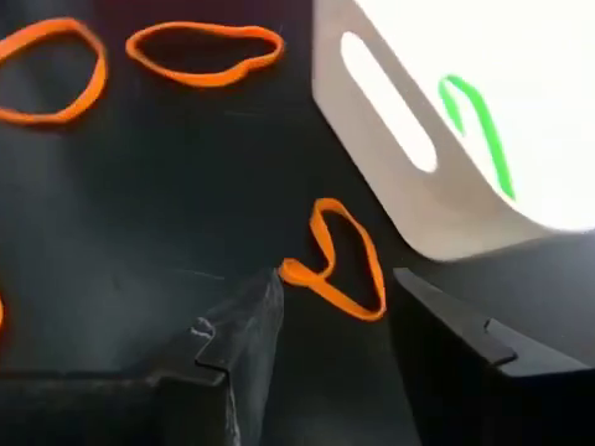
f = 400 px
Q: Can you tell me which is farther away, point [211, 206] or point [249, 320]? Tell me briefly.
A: Point [211, 206] is deeper.
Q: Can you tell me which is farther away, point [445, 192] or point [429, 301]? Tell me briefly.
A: Point [445, 192] is deeper.
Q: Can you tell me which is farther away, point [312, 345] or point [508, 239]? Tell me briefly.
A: Point [312, 345] is deeper.
